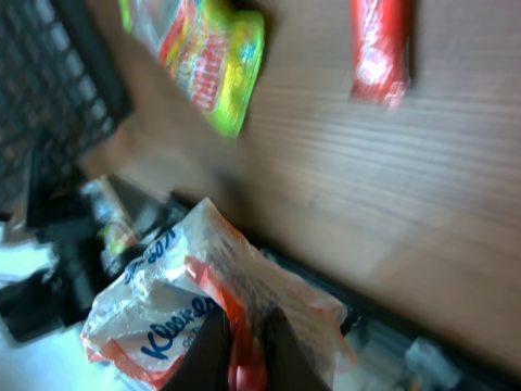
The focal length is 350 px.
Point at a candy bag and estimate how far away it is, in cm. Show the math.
Pixel: (379, 22)
Edge pixels: (353, 53), (405, 52)
Apparent size = sqrt((405 - 353)^2 + (53 - 52)^2) = 52 px
Real size: about 2.7 cm
Depth = focal length * real size / apparent size = 350 * 2.7 / 52 = 18.2 cm
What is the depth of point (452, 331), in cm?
27.2
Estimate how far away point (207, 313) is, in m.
0.097
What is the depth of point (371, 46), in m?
0.185
